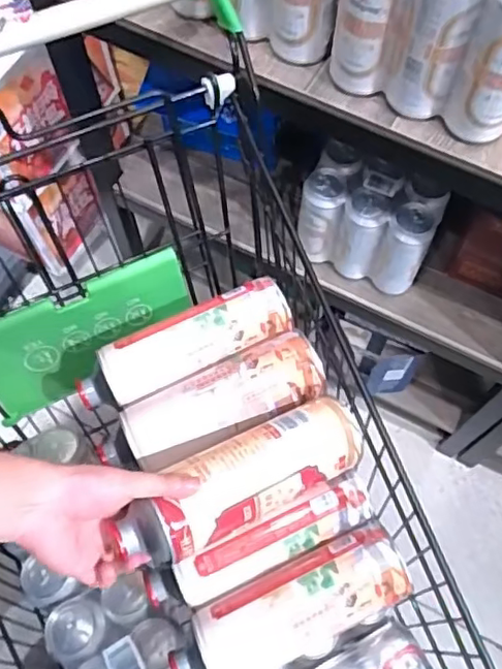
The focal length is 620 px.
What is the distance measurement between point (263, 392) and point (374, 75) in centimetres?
34.8

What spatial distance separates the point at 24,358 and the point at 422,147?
515 mm

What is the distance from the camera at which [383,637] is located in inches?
24.87

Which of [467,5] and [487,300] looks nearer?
[467,5]

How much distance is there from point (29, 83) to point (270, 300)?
656 millimetres

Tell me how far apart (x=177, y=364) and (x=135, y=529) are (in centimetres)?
19.5

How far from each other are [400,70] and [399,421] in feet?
2.912

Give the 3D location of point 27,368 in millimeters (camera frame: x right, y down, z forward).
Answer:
(-268, 40, 764)

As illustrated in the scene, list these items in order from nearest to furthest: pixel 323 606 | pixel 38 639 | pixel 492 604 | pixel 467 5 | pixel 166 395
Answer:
1. pixel 467 5
2. pixel 323 606
3. pixel 166 395
4. pixel 38 639
5. pixel 492 604

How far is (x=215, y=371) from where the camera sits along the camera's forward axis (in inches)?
26.18

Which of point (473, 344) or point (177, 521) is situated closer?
point (177, 521)

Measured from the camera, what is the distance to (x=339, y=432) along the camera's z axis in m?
0.616

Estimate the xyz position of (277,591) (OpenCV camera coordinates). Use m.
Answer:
(0.026, 0.248, 0.607)

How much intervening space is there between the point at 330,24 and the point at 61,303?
1.388 feet

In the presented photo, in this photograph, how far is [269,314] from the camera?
69.7cm

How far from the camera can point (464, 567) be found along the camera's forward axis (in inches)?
51.52

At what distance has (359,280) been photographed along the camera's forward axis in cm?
100.0

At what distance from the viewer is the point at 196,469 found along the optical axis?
561mm

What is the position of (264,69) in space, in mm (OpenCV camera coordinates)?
(16, -292, 684)

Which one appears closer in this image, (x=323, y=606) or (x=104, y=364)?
(x=323, y=606)

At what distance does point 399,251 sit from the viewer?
0.878m

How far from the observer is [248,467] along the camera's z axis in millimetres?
574

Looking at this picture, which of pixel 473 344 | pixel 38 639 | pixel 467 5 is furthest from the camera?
pixel 38 639
